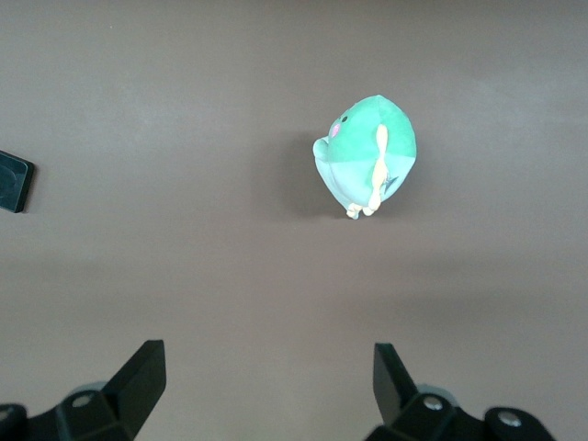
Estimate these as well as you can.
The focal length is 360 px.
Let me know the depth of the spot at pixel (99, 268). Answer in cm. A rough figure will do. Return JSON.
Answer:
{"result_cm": 59}
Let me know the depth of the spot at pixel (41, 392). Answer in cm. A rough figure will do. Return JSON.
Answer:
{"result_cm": 62}
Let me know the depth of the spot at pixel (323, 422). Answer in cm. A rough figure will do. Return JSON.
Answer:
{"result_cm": 62}
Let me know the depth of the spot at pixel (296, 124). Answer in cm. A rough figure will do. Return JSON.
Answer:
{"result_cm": 56}
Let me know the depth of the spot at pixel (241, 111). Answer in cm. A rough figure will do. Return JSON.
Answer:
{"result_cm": 56}
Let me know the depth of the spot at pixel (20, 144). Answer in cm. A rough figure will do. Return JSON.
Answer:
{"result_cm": 56}
